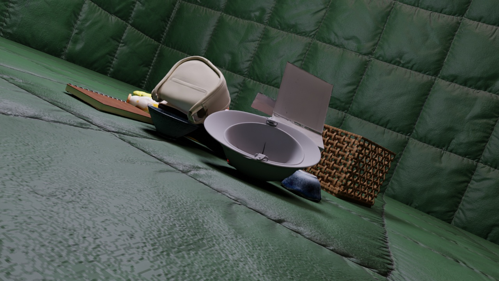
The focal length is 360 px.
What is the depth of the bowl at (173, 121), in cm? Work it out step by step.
Edge pixels: (148, 106), (198, 127)
Actual size ≈ 13.7 cm
Size in pixels = √((198 - 148)² + (127 - 106)²) = 54 px
Distance from the camera = focal length × actual size / size in pixels = 360 × 13.7 / 54 = 91.3 cm
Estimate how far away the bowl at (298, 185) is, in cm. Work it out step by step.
Edge pixels: (281, 181), (321, 199)
Actual size ≈ 11.0 cm
Size in pixels = √((321 - 281)² + (199 - 181)²) = 44 px
Distance from the camera = focal length × actual size / size in pixels = 360 × 11.0 / 44 = 90.0 cm
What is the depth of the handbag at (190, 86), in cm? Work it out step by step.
Edge pixels: (174, 64), (226, 109)
Actual size ≈ 18.5 cm
Size in pixels = √((226 - 174)² + (109 - 64)²) = 69 px
Distance from the camera = focal length × actual size / size in pixels = 360 × 18.5 / 69 = 96.5 cm
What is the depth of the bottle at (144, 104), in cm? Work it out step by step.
Edge pixels: (129, 94), (156, 107)
Actual size ≈ 10.0 cm
Size in pixels = √((156 - 129)² + (107 - 94)²) = 30 px
Distance from the camera = focal length × actual size / size in pixels = 360 × 10.0 / 30 = 120.0 cm
